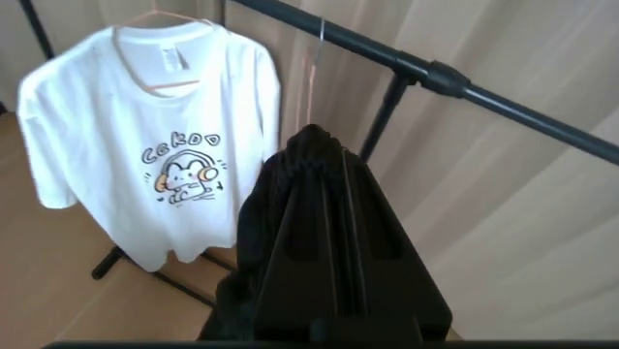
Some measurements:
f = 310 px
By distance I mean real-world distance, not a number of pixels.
Measured point to point, the point at (516, 24) and the point at (495, 270) are 72.2 cm apart.
The point at (495, 270) has a depth from the camera of 94.6 cm.
For the point at (559, 25) versus the point at (581, 303), the deeper object is the point at (581, 303).
The range from the camera to the point at (28, 40) is 117.4 cm.
The point at (335, 111) has a depth from the camera of 80.1 cm.
